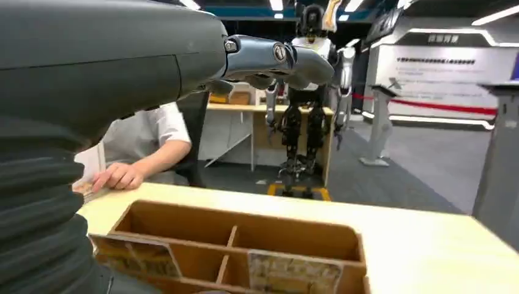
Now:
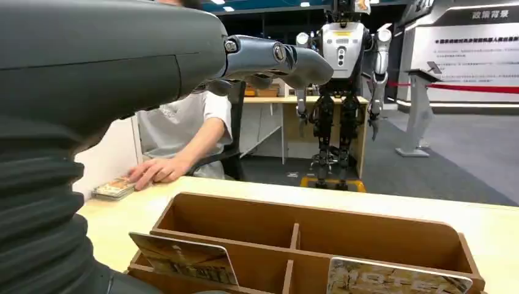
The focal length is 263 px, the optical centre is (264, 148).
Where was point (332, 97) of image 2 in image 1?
[299, 107]
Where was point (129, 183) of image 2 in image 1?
[91, 189]
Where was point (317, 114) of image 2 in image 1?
[286, 124]
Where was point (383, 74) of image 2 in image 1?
[347, 88]
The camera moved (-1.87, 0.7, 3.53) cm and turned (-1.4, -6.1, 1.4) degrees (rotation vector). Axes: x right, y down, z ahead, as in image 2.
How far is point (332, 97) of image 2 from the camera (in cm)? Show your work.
Match in image 1: (299, 107)
Lens distortion: small
Corrected for the turn = (299, 107) rotated by (1.4, 6.1, -1.4) degrees = (327, 98)
Parallax in x = 327 - 332 = -5 px, too small to triangulate
Depth by eye ≈ 178.5 cm
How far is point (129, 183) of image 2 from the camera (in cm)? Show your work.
Match in image 1: (91, 189)
Lens distortion: small
Corrected for the turn = (91, 189) rotated by (1.4, 6.1, -1.4) degrees = (130, 184)
Parallax in x = 130 - 129 = 1 px, too small to triangulate
Depth by eye ≈ 52.7 cm
